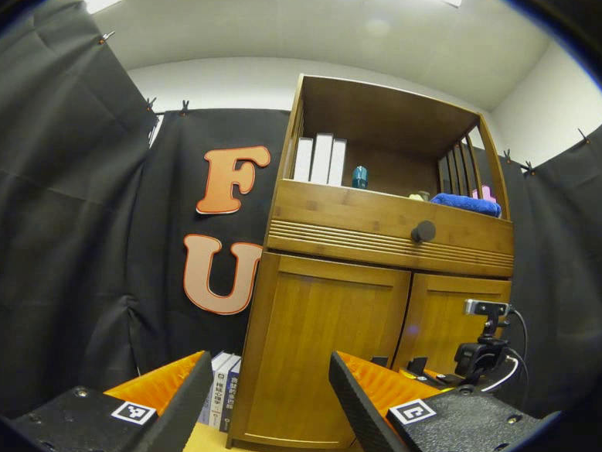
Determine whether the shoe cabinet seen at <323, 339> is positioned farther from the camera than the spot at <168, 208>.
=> No.
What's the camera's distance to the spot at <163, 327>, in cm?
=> 80.6
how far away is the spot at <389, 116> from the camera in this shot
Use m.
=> 0.698
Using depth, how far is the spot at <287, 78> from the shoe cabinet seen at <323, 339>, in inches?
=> 74.6
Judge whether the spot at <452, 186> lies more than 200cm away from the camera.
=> No.
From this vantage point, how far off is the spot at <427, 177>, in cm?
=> 83.6
